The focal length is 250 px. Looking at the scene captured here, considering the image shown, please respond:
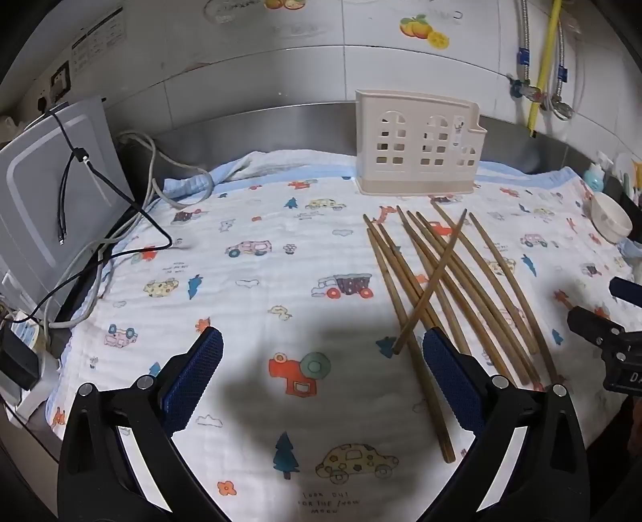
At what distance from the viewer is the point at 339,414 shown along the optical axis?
13.9cm

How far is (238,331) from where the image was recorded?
0.19 metres

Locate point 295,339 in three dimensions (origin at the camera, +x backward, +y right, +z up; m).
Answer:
(-0.181, -0.021, -0.061)

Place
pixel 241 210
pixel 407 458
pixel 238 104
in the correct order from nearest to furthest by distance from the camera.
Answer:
pixel 407 458, pixel 241 210, pixel 238 104

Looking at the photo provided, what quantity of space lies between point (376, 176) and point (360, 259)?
0.458ft

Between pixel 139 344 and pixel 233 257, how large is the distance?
13.7 cm

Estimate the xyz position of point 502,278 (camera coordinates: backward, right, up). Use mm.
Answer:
(-210, 187, -20)

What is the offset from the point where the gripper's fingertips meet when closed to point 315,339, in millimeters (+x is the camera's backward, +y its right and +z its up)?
(-51, -6, -26)

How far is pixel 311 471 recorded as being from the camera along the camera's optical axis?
0.361 feet

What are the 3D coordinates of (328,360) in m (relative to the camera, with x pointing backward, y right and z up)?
(-0.168, 0.004, -0.073)

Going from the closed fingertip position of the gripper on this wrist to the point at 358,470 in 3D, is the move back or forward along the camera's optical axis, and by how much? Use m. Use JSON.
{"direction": "back", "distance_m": 0.022}

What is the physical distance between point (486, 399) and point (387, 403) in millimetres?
101

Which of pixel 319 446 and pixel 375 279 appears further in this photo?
pixel 375 279

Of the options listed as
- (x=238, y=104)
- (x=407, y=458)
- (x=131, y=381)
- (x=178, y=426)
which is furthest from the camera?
(x=238, y=104)

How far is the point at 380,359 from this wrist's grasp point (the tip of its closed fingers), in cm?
6.6

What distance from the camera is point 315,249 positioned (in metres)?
0.25

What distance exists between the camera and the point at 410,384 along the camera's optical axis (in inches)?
5.90

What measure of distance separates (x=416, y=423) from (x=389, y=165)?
0.29m

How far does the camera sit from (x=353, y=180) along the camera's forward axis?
1.194ft

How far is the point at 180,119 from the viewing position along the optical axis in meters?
0.35

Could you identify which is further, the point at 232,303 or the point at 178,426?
the point at 232,303

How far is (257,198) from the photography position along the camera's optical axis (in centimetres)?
34.0

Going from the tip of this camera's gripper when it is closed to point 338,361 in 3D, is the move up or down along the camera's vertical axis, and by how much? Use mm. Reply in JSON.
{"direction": "down", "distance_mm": 38}

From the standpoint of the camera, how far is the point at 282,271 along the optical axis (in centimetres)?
23.4

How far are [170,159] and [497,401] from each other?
523 millimetres

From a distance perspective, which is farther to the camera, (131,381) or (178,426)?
(131,381)

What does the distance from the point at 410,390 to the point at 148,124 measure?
57.2cm
